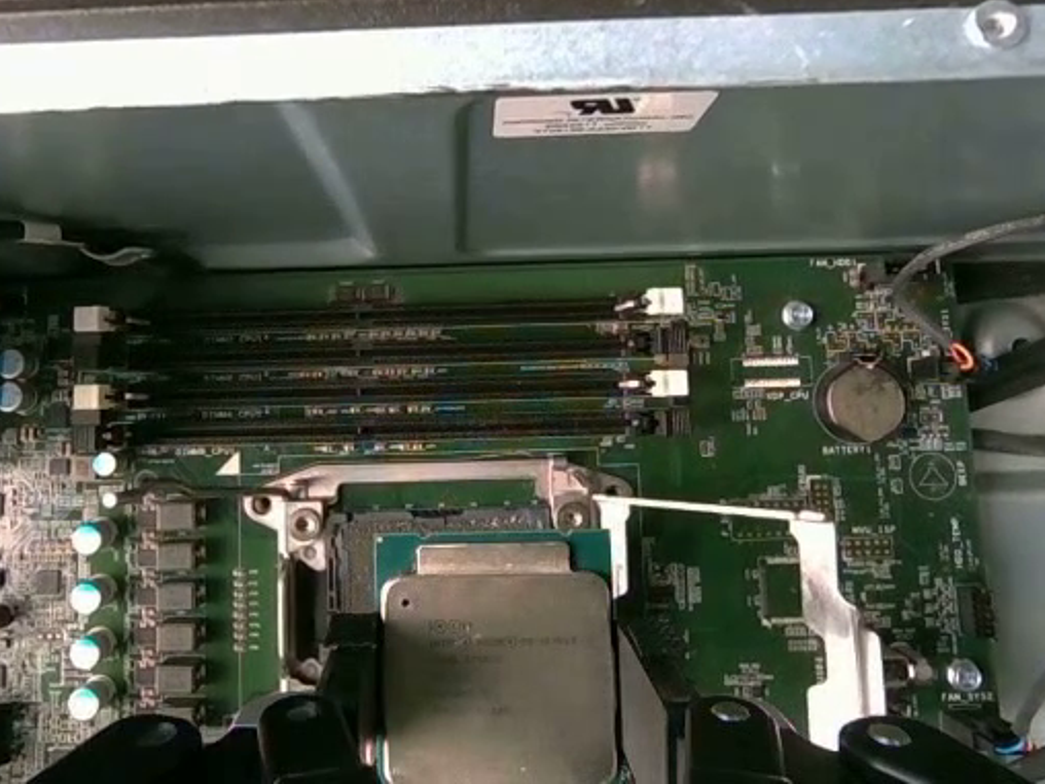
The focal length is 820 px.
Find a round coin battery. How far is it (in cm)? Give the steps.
Location: (856, 396)
Opposite edges: (813, 399), (908, 399)
Span in pixels = 908 − 813 = 95 px
True span ≈ 2.4 cm
Depth = focal length × true span / span in pixels = 820 × 2.4 / 95 = 20.7 cm
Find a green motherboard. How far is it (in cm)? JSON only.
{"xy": [768, 334], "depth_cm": 22.0}
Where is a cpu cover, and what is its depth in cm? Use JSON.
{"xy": [832, 599], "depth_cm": 16.4}
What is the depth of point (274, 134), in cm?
12.5
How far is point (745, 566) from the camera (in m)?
0.21
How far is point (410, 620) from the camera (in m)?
0.14
